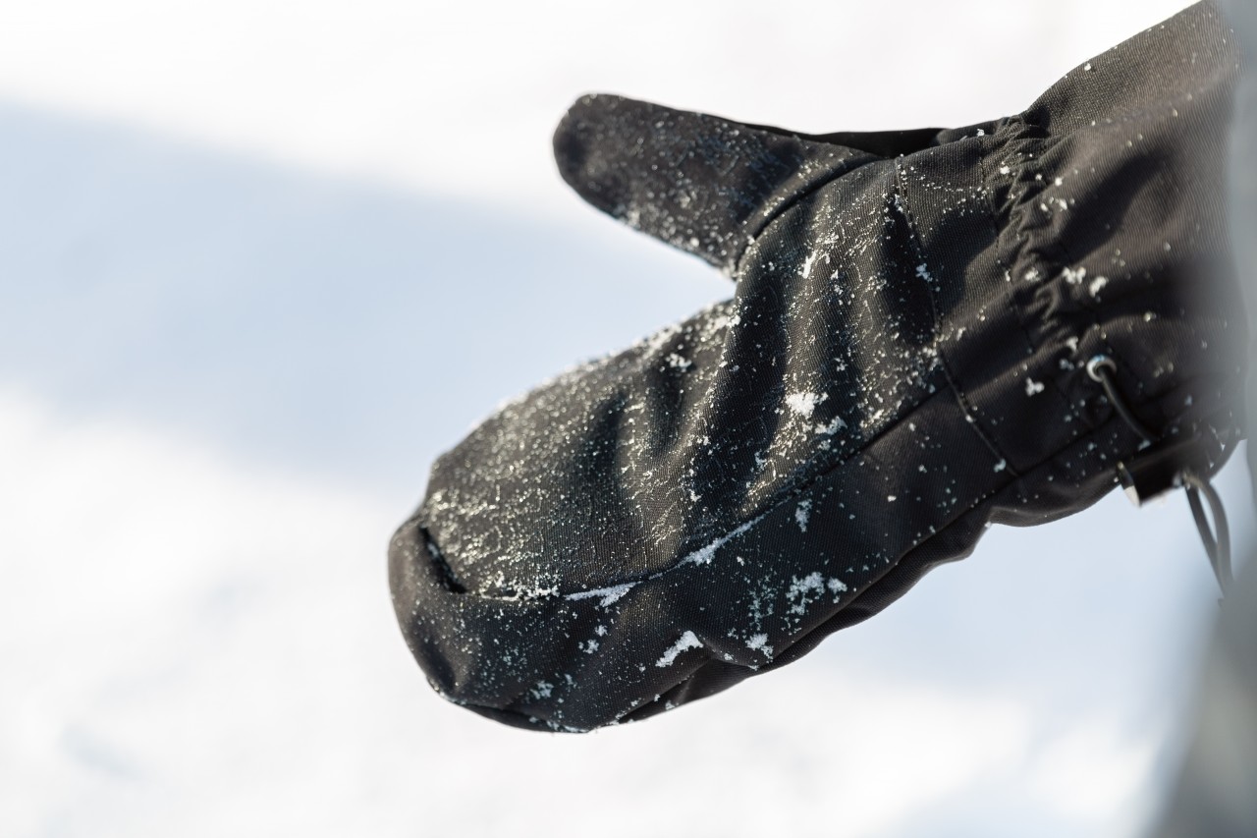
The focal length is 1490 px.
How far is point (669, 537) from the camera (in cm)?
41.5
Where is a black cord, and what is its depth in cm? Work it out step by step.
Location: (1185, 478)
Edge pixels: (1095, 358), (1230, 577)
Apparent size = √((1230 − 1095)² + (577 − 358)²) = 257 px
Physical size ≈ 6.3 cm
Depth = focal length × physical size ÷ apparent size = 1490 × 6.3 ÷ 257 = 36.5 cm
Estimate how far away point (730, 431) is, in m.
0.42
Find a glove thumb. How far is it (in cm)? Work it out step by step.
Location: (690, 173)
Edge pixels: (555, 152), (876, 157)
Apparent size = √((876 − 555)² + (157 − 152)²) = 321 px
Physical size ≈ 10.3 cm
Depth = focal length × physical size ÷ apparent size = 1490 × 10.3 ÷ 321 = 47.8 cm
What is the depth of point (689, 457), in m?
0.42
